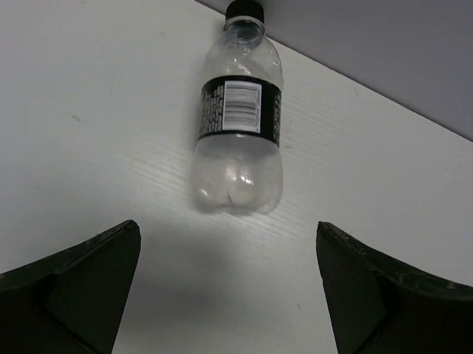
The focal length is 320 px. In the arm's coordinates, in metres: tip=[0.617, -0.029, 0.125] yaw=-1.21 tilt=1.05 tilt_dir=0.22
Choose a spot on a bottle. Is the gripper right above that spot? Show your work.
Bottle: at (238, 179)
Spot straight below the gripper: (200, 233)
Gap right in the picture: about 0.017 m
Gap up in the picture: about 0.033 m
Picture right, in the arm's axes = (cos(yaw), sin(yaw)) = (cos(-1.21), sin(-1.21)) = (0.353, -0.936)
Picture up, in the arm's axes = (-sin(yaw), cos(yaw)) = (0.936, 0.353)
Move = gap right * picture right + gap up * picture up = 0.017 * (0.353, -0.936) + 0.033 * (0.936, 0.353) = (0.037, -0.004) m
Goal = tip + move = (0.617, -0.029) + (0.037, -0.004) = (0.654, -0.033) m
Distance to move = sqrt(0.037^2 + (-0.004)^2) = 0.037 m
Lined up (within 0.02 m)? 0.037 >= 0.02, so no
